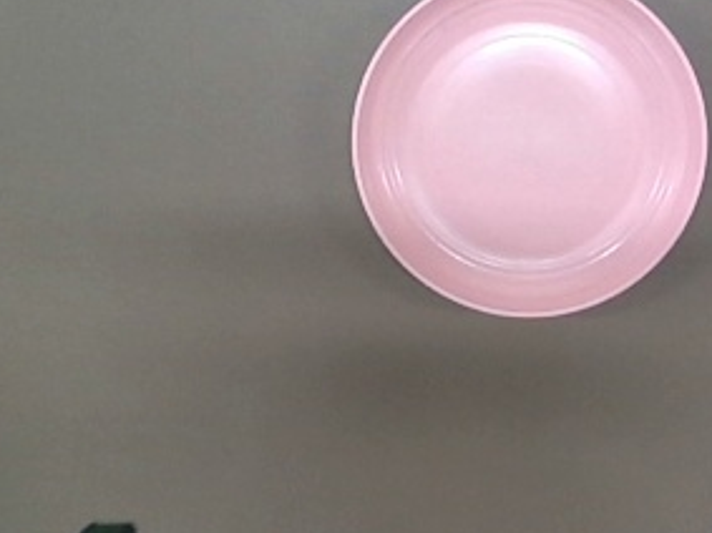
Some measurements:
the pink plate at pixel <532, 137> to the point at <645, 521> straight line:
24.9 cm
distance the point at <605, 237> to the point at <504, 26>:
13.4 cm
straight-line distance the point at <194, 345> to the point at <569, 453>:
23.6 cm
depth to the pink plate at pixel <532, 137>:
55.0 cm
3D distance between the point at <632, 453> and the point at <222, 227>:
28.2 cm
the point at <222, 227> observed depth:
59.4 cm
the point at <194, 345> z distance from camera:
61.4 cm
